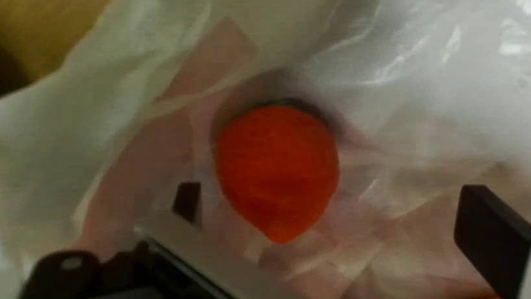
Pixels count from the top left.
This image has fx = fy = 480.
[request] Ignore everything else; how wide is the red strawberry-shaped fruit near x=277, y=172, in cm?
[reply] 4.5
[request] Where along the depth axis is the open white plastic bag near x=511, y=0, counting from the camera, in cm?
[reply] 14.9
